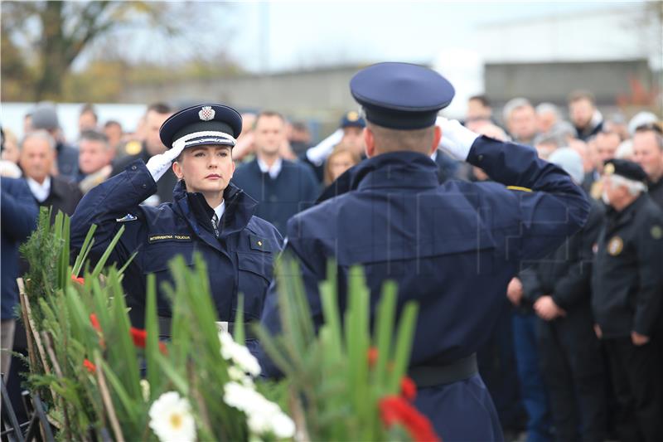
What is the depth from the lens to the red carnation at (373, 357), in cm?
501.2
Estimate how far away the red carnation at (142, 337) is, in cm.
632.4
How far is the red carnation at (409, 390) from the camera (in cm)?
500.8
